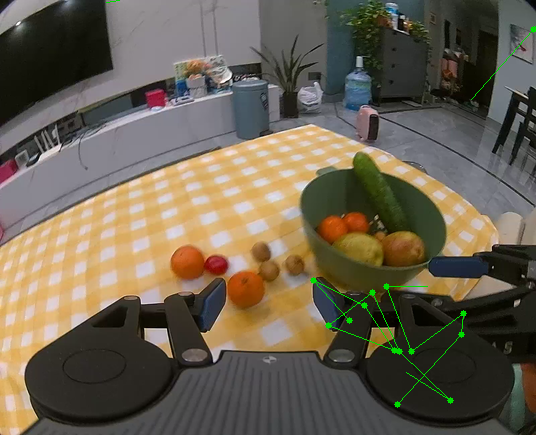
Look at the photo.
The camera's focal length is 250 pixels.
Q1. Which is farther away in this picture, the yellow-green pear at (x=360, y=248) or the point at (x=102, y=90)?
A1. the point at (x=102, y=90)

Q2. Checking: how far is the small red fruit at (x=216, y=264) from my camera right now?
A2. approximately 315 mm

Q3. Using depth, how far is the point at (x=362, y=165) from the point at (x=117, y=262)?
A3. approximately 401 mm

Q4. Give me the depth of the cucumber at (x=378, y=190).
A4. approximately 322 mm

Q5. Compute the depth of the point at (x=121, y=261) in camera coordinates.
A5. approximately 343 mm

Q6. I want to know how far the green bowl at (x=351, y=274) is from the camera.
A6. approximately 250 mm

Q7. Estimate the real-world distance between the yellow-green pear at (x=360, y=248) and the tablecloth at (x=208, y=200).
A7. approximately 292 mm

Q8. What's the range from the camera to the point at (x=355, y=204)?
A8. approximately 388 mm

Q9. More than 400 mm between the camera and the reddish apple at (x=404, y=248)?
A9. no

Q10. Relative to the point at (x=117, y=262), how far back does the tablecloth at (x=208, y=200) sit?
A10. approximately 111 mm

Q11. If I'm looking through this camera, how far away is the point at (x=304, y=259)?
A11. approximately 337 mm

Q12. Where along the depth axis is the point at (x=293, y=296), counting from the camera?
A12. approximately 295 mm

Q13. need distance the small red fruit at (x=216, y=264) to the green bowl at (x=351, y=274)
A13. approximately 169 mm

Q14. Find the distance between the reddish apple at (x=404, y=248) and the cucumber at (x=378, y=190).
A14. approximately 94 mm

